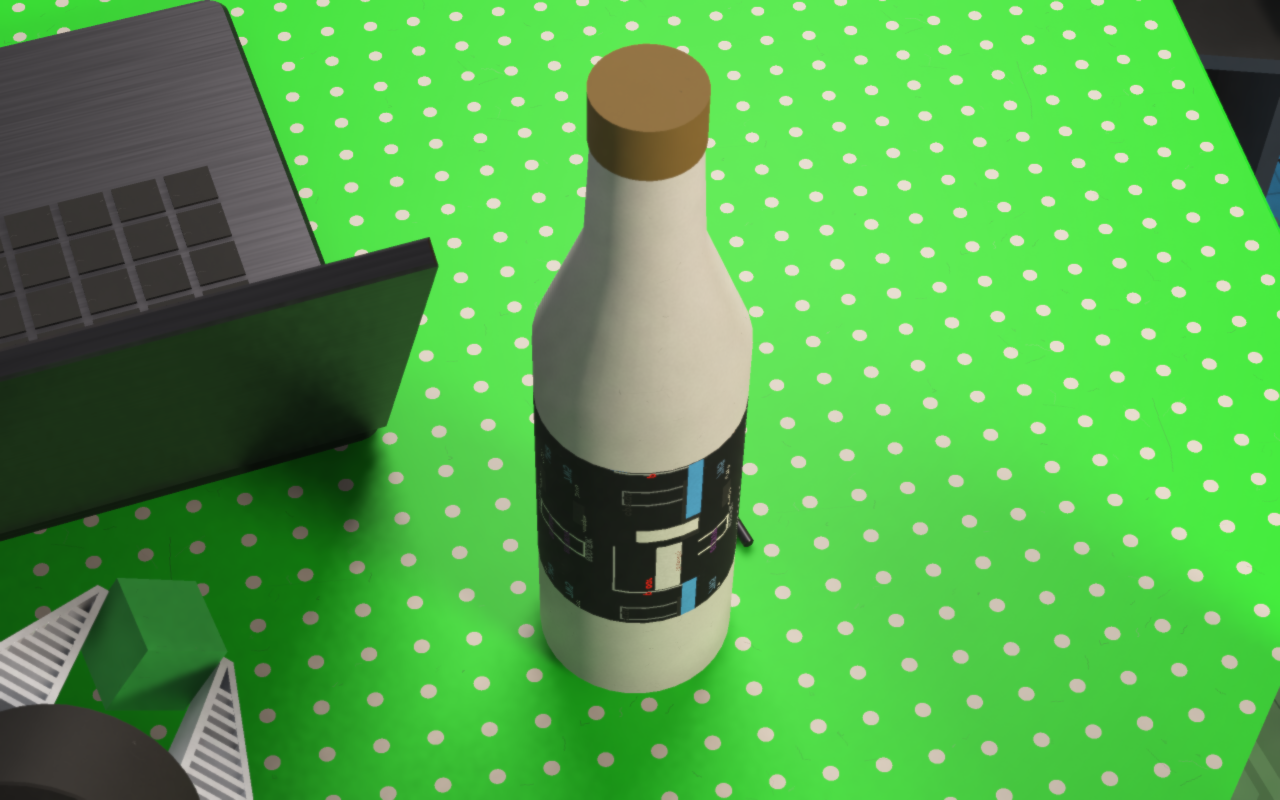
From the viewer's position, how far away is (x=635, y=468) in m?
0.65

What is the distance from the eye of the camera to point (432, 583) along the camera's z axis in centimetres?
76.2

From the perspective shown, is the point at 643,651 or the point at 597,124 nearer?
the point at 597,124

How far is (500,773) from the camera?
720 mm

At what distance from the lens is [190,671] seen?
635mm

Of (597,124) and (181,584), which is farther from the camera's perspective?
(181,584)

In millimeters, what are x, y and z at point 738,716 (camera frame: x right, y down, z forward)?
(30, 97, 733)

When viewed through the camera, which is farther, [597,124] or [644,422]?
[644,422]

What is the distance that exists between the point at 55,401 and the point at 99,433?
2.08 inches

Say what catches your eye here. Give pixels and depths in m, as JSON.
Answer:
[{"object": "bottle", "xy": [640, 393], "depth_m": 0.625}]

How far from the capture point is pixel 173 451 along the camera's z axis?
72.3cm

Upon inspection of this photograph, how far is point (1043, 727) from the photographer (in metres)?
0.73

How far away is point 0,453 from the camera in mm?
653

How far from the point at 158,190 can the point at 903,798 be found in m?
0.34

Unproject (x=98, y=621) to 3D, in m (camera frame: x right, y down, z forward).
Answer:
(-0.144, 0.059, 0.637)

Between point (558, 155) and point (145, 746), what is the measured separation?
1.208ft

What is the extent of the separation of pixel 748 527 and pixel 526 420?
0.279 feet

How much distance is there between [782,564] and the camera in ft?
2.52
